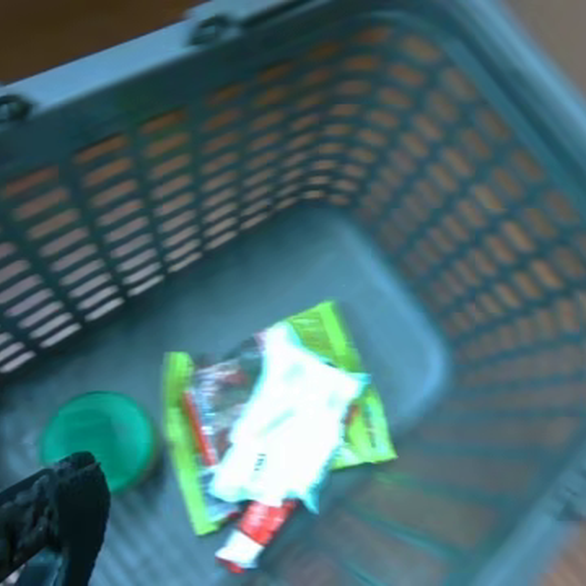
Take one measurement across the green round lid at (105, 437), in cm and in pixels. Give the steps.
True size ≈ 6.7 cm
Edge pixels: (52, 417), (155, 457)
Size in pixels = √((155 - 52)² + (457 - 417)²) = 110 px
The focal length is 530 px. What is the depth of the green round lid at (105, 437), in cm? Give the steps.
Distance from the camera = focal length × true size / size in pixels = 530 × 6.7 / 110 = 32.3 cm
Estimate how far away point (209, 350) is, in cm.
45.4
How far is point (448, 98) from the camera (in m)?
0.360
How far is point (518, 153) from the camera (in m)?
0.349
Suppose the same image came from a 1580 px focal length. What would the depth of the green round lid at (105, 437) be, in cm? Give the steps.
Distance from the camera = focal length × true size / size in pixels = 1580 × 6.7 / 110 = 96.2 cm
